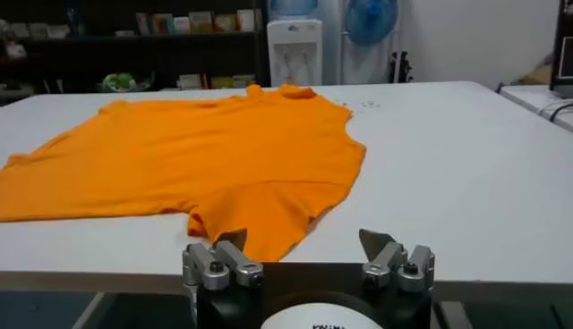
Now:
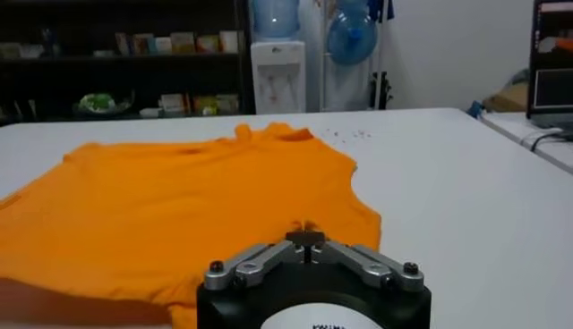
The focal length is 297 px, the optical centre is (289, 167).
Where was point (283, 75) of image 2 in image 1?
[299, 54]
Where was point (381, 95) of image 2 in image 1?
[400, 75]
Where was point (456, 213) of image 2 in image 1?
[459, 174]
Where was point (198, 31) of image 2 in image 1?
[215, 11]
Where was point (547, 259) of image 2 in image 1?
[549, 217]
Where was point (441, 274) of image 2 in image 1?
[437, 227]
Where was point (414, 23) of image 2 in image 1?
[438, 0]
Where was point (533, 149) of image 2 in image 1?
[552, 119]
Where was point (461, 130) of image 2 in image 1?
[476, 102]
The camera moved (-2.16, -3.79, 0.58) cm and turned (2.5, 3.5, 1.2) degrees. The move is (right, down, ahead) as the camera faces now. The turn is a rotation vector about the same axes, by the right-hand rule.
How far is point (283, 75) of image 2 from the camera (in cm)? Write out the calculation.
Match in image 1: (299, 54)
Lens distortion: small
Without the rotation = (299, 54) rotated by (-2.5, -3.5, -1.2) degrees = (279, 69)
Disparity in y = 69 - 75 = -6 px, too small to triangulate
Depth by eye ≈ 163.8 cm
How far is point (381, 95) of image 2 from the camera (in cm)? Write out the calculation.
Match in image 1: (400, 75)
Lens distortion: small
Without the rotation = (400, 75) rotated by (-2.5, -3.5, -1.2) degrees = (377, 89)
Disparity in y = 89 - 95 = -6 px, too small to triangulate
Depth by eye ≈ 190.1 cm
